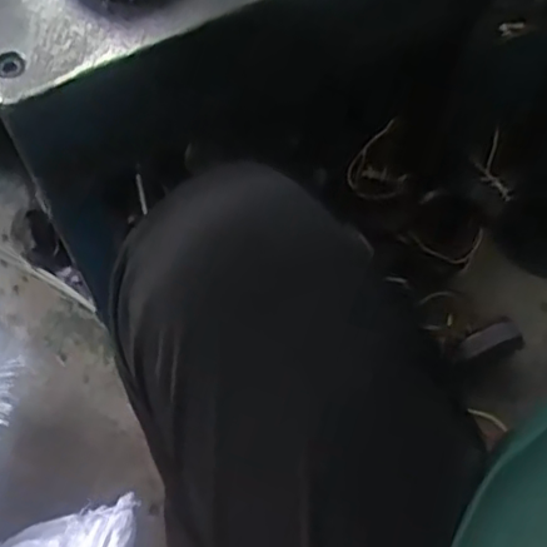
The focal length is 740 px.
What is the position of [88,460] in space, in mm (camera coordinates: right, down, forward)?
(-217, 218, 859)

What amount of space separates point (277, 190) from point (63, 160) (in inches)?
8.55

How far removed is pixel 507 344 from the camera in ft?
2.760

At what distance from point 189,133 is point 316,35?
0.537 feet

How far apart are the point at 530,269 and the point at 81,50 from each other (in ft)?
2.148

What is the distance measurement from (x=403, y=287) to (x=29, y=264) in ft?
1.511

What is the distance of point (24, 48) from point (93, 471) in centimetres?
51.7

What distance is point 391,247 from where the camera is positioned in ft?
2.867

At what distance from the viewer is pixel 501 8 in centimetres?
70.9

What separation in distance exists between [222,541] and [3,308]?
0.625 metres

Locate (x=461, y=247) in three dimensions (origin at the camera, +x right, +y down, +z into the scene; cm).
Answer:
(22.9, -3.1, 91.1)

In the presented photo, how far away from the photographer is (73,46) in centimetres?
51.6

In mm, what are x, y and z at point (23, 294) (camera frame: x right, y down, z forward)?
(-313, 27, 925)

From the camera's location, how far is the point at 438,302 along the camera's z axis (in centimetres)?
89.7

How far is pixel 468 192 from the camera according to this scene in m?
0.892

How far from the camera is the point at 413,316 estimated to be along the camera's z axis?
870mm

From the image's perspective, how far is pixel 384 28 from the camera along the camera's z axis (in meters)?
0.698

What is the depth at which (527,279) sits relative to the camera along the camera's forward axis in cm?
95.4
